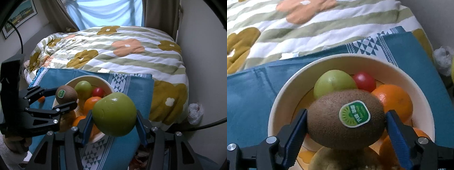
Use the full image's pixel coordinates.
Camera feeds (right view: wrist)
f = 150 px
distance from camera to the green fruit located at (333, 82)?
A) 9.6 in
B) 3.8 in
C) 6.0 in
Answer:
C
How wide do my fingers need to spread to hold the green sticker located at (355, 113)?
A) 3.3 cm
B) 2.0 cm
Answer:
B
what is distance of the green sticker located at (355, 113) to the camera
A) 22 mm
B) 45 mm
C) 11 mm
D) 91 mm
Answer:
D
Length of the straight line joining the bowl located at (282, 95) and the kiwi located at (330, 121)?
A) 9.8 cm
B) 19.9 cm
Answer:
A
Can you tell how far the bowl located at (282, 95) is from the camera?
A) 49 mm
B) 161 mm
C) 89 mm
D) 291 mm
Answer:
B
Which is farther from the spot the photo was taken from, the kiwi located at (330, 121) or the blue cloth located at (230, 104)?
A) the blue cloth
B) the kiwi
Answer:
A
